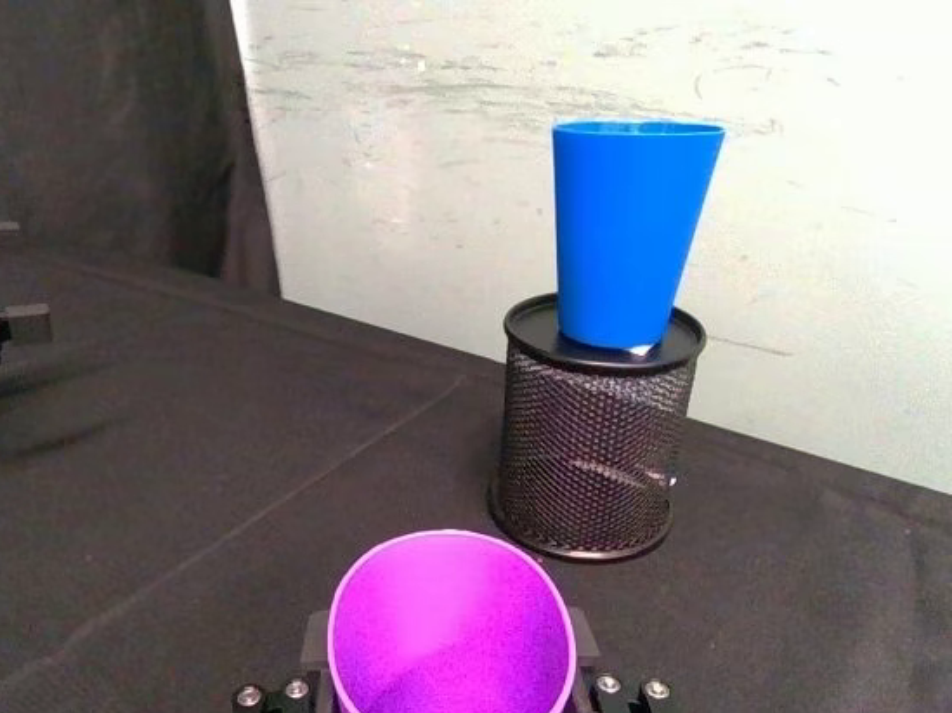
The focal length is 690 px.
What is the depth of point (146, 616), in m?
0.28
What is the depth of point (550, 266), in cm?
75.3
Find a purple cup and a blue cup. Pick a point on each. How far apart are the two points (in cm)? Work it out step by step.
Purple cup: at (449, 625), depth ≈ 17.2 cm
Blue cup: at (630, 177), depth ≈ 24.0 cm
Offset across the image ≈ 15.4 cm
Depth offset = 24.0 − 17.2 = 6.8 cm
Distance = √(offset across the image² + depth offset²) = √(15.4² + 6.8²) = 16.8 cm
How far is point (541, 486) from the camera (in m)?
0.30
